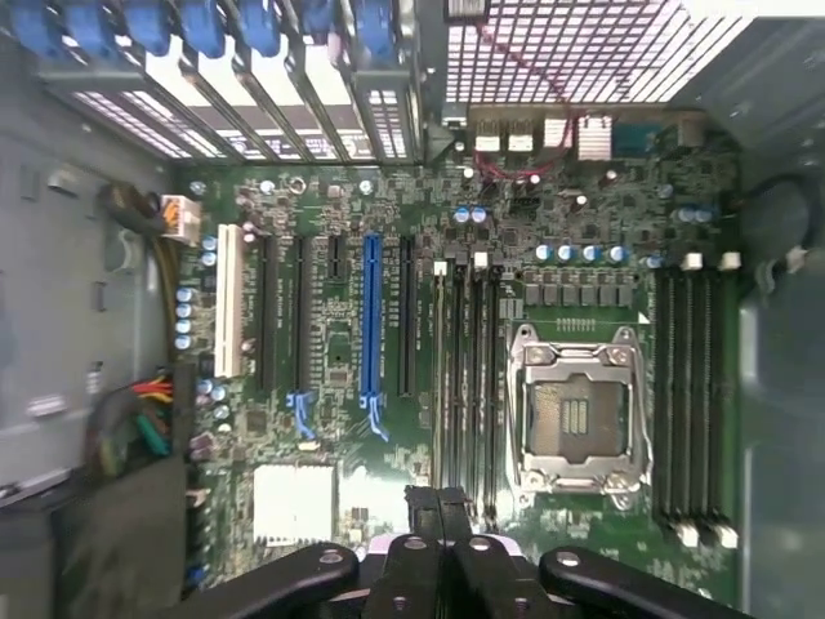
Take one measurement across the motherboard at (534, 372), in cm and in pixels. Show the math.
True size ≈ 30.6 cm
Opposite edges: (199, 372), (736, 372)
Size in the image = 736 − 199 = 537 px
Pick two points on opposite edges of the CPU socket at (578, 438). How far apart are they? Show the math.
True size ≈ 8.3 cm
Opposite edges: (578, 343), (578, 491)
Size in the image = 491 − 343 = 148 px
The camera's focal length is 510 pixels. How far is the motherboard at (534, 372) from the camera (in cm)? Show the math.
Depth = focal length × true size / size in the image = 510 × 30.6 / 537 = 29.1 cm
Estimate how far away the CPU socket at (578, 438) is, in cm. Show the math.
Depth = focal length × true size / size in the image = 510 × 8.3 / 148 = 28.6 cm
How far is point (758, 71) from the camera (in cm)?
19.8
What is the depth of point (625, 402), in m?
0.283
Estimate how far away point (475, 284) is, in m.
0.289
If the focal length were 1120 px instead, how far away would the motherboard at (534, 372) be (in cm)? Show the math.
Depth = focal length × true size / size in the image = 1120 × 30.6 / 537 = 63.8 cm
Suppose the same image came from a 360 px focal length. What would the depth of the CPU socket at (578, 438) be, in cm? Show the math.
Depth = focal length × true size / size in the image = 360 × 8.3 / 148 = 20.2 cm
